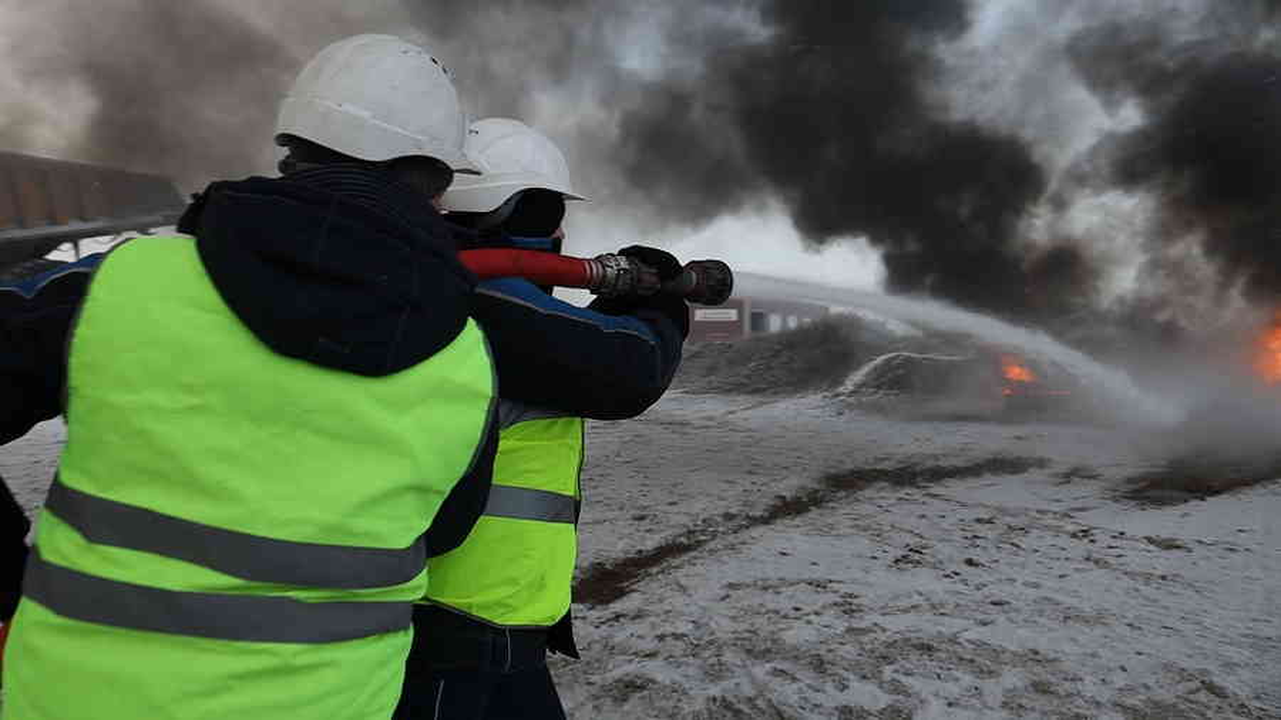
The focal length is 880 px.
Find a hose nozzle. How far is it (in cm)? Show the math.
Position in the image: (648, 282)
Endpoints: (589, 273), (733, 285)
Apparent size = √((733 - 589)² + (285 - 273)²) = 144 px
Physical size ≈ 23.6 cm
Distance from the camera = focal length × physical size / apparent size = 880 × 23.6 / 144 = 144.2 cm
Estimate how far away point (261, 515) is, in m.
0.83
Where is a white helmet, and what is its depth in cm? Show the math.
Position in the image: (377, 103)
Endpoints: (291, 88), (466, 118)
Apparent size = √((466 - 291)² + (118 - 88)²) = 178 px
Physical size ≈ 24.5 cm
Distance from the camera = focal length × physical size / apparent size = 880 × 24.5 / 178 = 121.1 cm
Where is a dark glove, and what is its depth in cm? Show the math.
Position in the image: (652, 300)
Endpoints: (618, 253), (688, 312)
Apparent size = √((688 - 618)² + (312 - 253)²) = 92 px
Physical size ≈ 15.3 cm
Distance from the camera = focal length × physical size / apparent size = 880 × 15.3 / 92 = 146.3 cm
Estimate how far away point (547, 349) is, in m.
1.17
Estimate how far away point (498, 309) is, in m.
1.16
